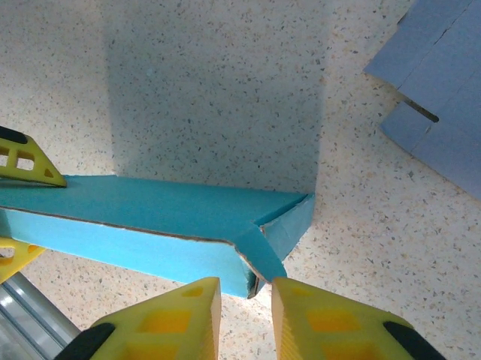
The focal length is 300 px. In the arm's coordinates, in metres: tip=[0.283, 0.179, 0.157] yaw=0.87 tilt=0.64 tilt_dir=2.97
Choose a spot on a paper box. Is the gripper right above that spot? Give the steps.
Paper box: at (186, 232)
Where the gripper would land: (263, 278)
Offset right in the picture ≈ -0.028 m
Offset up in the picture ≈ 0.017 m
Picture right, in the arm's axes = (cos(yaw), sin(yaw)) = (cos(0.87), sin(0.87)) = (0.645, 0.764)
Picture up, in the arm's axes = (-sin(yaw), cos(yaw)) = (-0.764, 0.645)
Move = offset right × picture right + offset up × picture up = -0.028 × (0.645, 0.764) + 0.017 × (-0.764, 0.645) = (-0.031, -0.010) m
Goal = tip + move = (0.283, 0.179) + (-0.031, -0.010) = (0.252, 0.169) m
Length of the move = √((-0.031)² + (-0.010)²) = 0.033 m
Lined up (within 0.02 m)? 0.033 ≥ 0.02, so no
